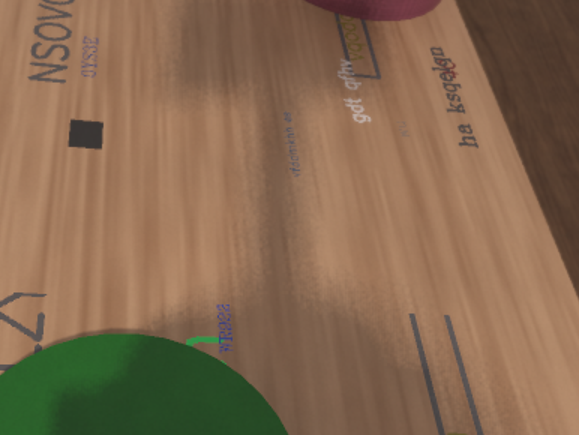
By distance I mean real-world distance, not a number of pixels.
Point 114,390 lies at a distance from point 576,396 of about 155 mm.
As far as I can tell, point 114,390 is 240 mm from the camera.
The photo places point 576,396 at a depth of 286 mm.
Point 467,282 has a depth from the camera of 309 mm.
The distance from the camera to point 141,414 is 238 mm.
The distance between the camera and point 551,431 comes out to 274 mm.
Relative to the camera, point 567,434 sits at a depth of 274 mm.
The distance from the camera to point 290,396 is 258 mm.
